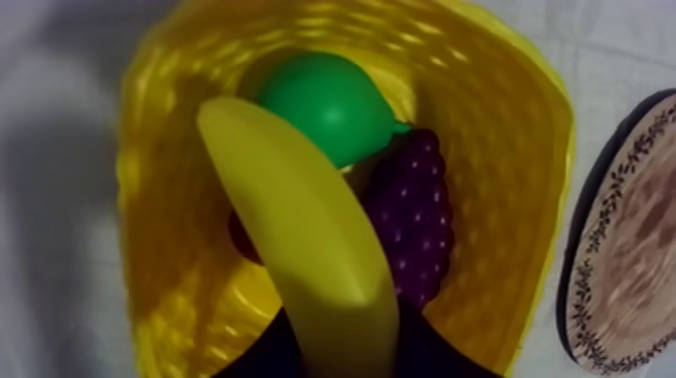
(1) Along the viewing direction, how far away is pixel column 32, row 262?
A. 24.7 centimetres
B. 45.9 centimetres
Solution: A
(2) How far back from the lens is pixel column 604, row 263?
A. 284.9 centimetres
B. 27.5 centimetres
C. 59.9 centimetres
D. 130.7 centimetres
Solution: B
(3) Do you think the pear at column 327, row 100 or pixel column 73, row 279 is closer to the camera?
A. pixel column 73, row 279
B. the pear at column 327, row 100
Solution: B
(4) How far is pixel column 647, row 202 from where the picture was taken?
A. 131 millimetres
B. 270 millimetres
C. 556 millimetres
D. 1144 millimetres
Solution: B
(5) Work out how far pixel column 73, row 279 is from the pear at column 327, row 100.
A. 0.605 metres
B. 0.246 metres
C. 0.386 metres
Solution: B
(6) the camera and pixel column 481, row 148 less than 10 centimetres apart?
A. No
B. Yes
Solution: A
